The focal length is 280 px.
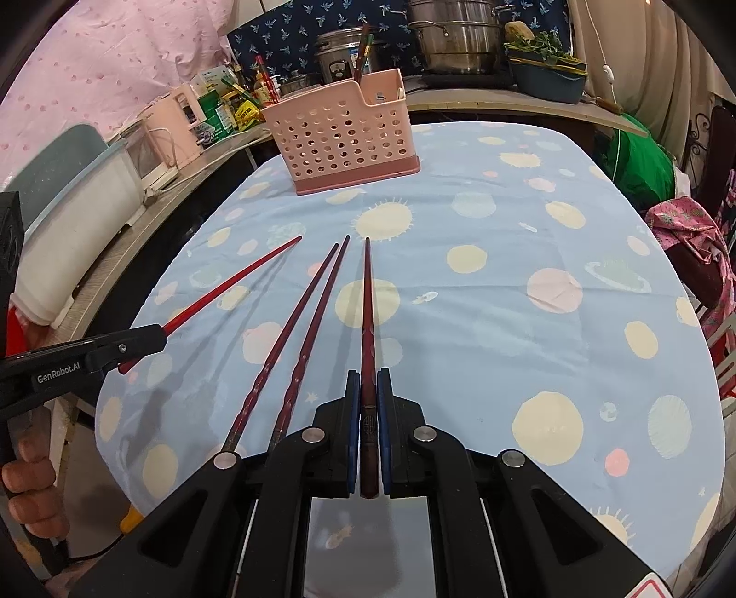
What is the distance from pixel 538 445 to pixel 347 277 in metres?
0.20

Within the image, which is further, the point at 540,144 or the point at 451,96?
the point at 451,96

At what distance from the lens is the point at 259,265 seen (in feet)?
0.95

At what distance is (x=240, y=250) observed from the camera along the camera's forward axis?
1.101ft

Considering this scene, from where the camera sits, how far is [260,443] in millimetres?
173

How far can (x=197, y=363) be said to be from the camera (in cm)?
23.5

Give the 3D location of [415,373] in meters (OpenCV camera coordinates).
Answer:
(0.030, 0.042, 0.182)

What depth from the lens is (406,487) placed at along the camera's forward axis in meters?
0.06

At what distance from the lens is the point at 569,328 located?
6.56 inches

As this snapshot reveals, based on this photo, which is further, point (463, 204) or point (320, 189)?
point (320, 189)

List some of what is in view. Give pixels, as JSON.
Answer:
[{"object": "dark maroon chopstick", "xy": [367, 313]}]

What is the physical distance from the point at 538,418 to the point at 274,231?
0.34 m

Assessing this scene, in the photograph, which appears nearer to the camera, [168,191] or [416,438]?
[416,438]

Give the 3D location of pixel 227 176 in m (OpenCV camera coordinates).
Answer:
(-0.384, -0.359, 0.643)

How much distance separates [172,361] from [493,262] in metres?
0.33

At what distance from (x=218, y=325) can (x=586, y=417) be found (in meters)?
0.32

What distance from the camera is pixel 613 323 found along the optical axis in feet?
0.51

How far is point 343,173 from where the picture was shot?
36.0 centimetres
